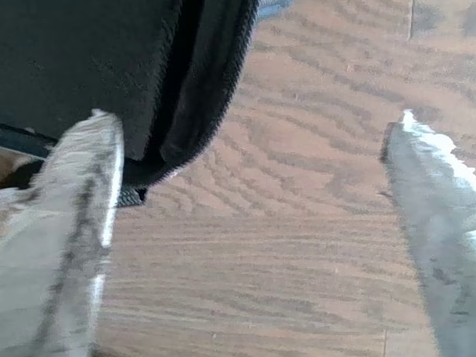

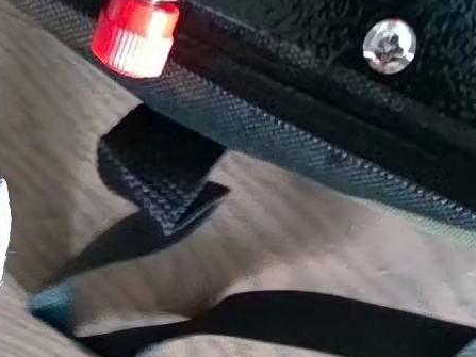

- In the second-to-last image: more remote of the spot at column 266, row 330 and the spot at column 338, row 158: the spot at column 266, row 330
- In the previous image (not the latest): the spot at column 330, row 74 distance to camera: 11.8 in
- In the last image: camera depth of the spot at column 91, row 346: 13.0 in
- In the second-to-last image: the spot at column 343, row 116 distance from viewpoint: 12.4 in
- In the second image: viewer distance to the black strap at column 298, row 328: 11.6 in
